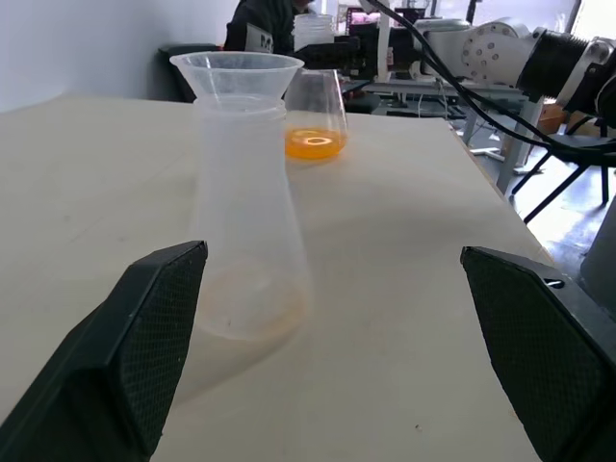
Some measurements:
Question: What's nearer the camera in this picture, the spot at (393, 347) or the funnel @ (235, 73)?
Answer: Looks like the funnel @ (235, 73).

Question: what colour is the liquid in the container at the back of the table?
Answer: The liquid is orange.

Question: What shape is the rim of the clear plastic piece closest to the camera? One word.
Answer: Round

Question: Distance between the spot at (514, 223) and the spot at (416, 57) please
(Unit: centimeters)
Answer: My estimate is 19.3 cm.

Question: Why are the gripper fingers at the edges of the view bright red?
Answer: They aren't red, they're black.

